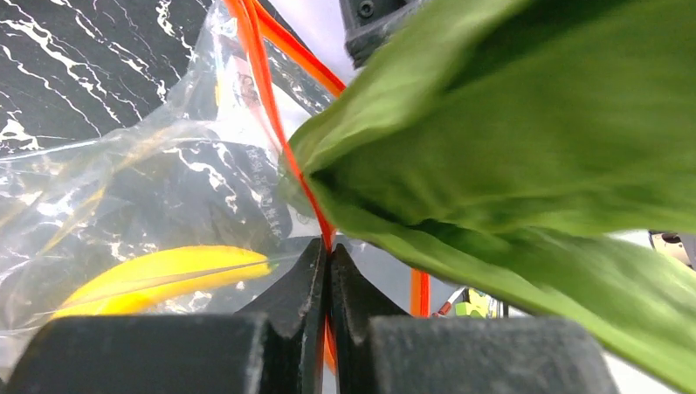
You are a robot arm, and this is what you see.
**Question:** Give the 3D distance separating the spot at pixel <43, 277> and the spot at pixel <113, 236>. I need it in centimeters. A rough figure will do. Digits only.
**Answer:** 6

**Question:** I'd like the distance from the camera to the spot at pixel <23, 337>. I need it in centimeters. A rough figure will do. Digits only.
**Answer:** 27

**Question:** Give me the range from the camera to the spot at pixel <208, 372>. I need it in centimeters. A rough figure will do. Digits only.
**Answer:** 3

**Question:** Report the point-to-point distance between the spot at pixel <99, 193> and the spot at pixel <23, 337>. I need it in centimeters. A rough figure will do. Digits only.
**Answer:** 12

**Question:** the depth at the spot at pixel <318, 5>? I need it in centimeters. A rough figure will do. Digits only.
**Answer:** 70

